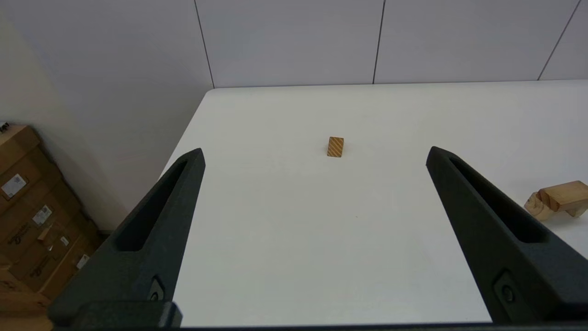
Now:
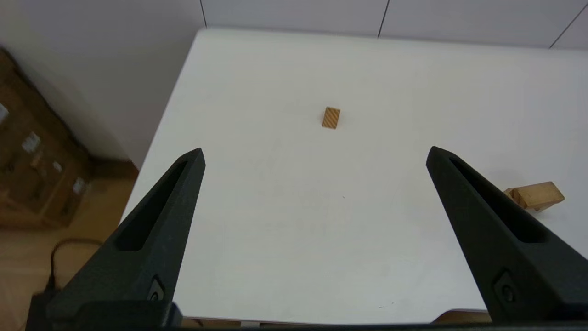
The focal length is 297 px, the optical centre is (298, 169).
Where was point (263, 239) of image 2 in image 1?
[272, 264]
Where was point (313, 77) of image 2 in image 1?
[314, 117]
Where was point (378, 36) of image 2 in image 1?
[373, 83]
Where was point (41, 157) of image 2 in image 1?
[50, 231]
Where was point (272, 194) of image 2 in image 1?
[280, 219]
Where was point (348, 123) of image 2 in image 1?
[353, 152]
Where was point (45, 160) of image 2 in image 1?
[53, 234]
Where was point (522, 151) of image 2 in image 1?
[538, 164]
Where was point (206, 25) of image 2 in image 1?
[215, 87]
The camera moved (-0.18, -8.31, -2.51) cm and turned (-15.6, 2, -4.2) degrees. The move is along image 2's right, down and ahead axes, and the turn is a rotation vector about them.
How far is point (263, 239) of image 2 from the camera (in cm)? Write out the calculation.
In image 1: (272, 264)
Lens distortion: small
Without the rotation = (272, 264) rotated by (15.6, -2, 4.2) degrees = (259, 178)
Parallax in y = 178 - 239 = -61 px
Pixels from centre = 178 - 169 = 9 px
Depth = (focal length * move down - pixels from centre * move ahead) / parallax = (297 * (-8.31) - 9 * (-2.51)) / (-61) = (-2468.07 - (-22.59)) / (-61) = -2445.48 / (-61) = 40.1 cm
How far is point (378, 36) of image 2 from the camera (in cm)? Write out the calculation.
In image 1: (373, 83)
Lens distortion: small
Without the rotation = (373, 83) rotated by (15.6, -2, 4.2) degrees = (381, -7)
Parallax in y = -7 - 36 = -43 px
Pixels from centre = -7 - 169 = -176 px
Depth = (focal length * move down - pixels from centre * move ahead) / parallax = (297 * (-8.31) - (-176) * (-2.51)) / (-43) = (-2468.07 - 441.76) / (-43) = -2909.83 / (-43) = 67.7 cm
